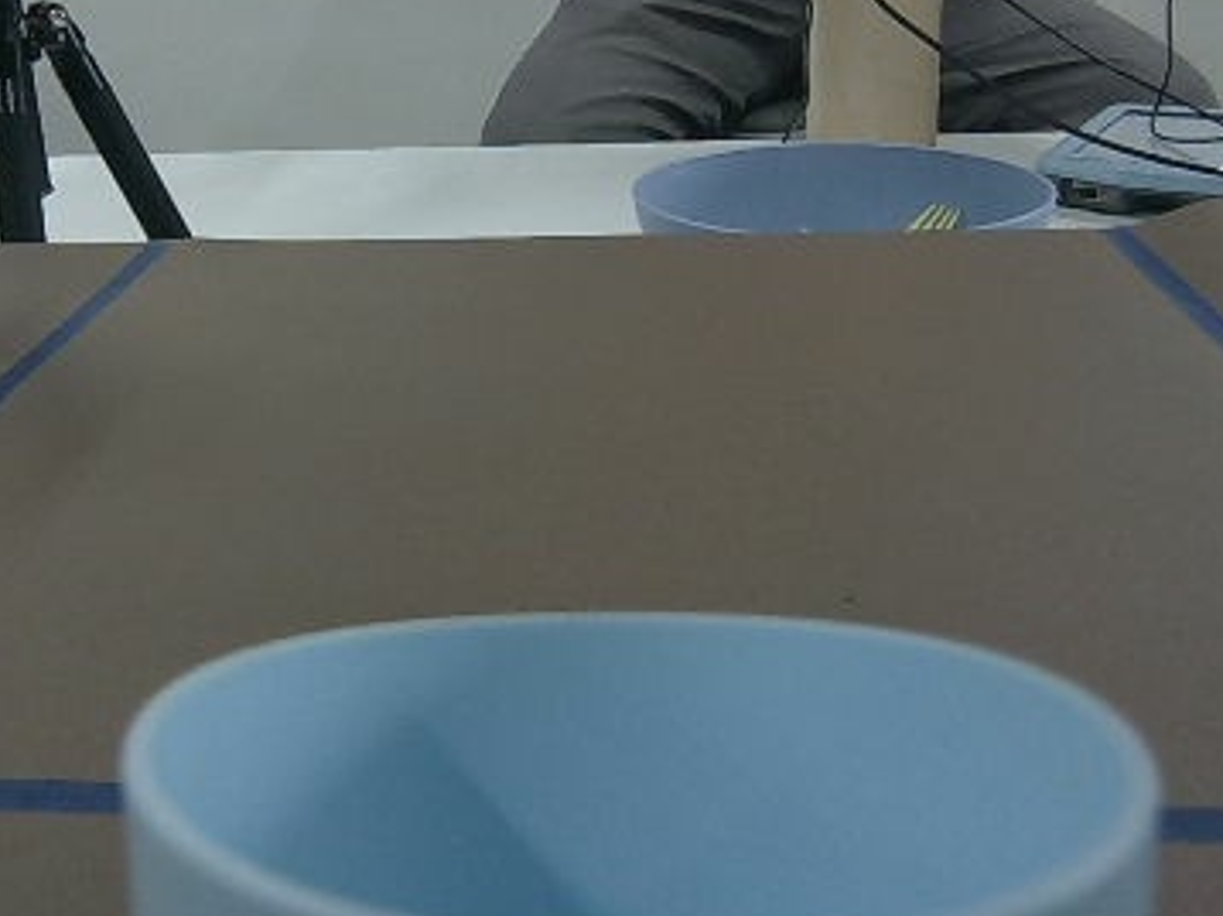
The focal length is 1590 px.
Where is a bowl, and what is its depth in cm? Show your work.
Pixel: (787, 182)
Edges: (633, 191), (1050, 184)
Apparent size = sqrt((1050 - 633)^2 + (191 - 184)^2) = 417 px
Physical size: about 19.9 cm
Depth = focal length * physical size / apparent size = 1590 * 19.9 / 417 = 75.9 cm
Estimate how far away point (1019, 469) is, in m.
0.428
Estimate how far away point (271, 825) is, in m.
0.167
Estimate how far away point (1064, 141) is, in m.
1.122
